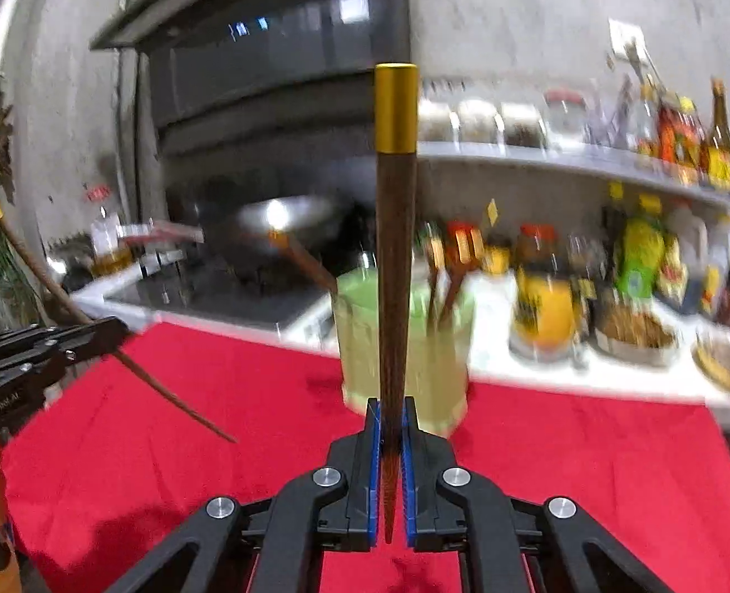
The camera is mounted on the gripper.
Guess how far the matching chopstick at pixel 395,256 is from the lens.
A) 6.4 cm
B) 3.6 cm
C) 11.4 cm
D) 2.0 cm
A)
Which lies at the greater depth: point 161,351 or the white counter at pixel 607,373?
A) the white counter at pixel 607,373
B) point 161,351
B)
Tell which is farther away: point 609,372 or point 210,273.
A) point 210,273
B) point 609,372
A)
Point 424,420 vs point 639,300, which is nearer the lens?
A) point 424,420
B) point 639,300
A)
